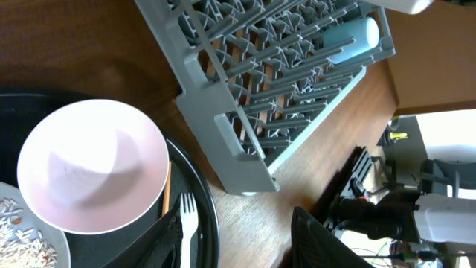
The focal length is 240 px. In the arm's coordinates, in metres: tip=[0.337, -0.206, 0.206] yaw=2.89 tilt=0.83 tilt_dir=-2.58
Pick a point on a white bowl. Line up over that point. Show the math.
White bowl: at (93, 167)
Spot straight below the gripper: (122, 181)
Offset right in the picture ≈ -0.028 m
Offset up in the picture ≈ 0.016 m
Picture right, in the arm's axes = (cos(yaw), sin(yaw)) = (cos(2.89), sin(2.89)) = (-0.969, 0.249)
Picture up, in the arm's axes = (-sin(yaw), cos(yaw)) = (-0.249, -0.969)
Move = offset right × picture right + offset up × picture up = -0.028 × (-0.969, 0.249) + 0.016 × (-0.249, -0.969) = (0.023, -0.022) m
Goal = tip + move = (0.337, -0.206) + (0.023, -0.022) = (0.360, -0.228) m
Distance to move = √(0.023² + (-0.022)²) = 0.032 m
Already lined up (within 0.02 m)? 0.032 ≥ 0.02, so no
